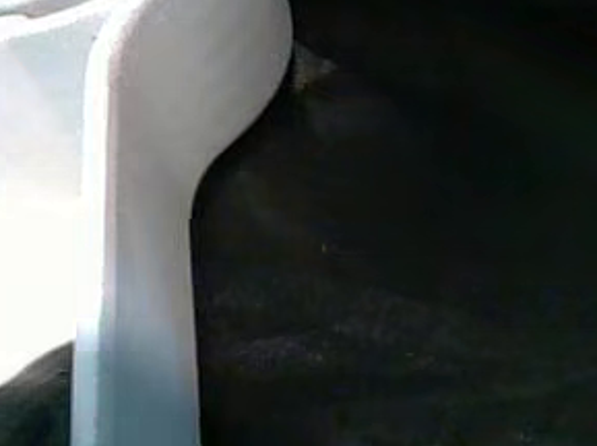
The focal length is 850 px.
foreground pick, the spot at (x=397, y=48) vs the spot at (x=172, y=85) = spot at (x=172, y=85)
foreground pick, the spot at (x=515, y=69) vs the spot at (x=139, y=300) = spot at (x=139, y=300)
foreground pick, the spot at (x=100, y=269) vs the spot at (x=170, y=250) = spot at (x=100, y=269)
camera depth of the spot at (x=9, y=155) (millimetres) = 126
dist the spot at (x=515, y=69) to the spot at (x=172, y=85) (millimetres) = 53
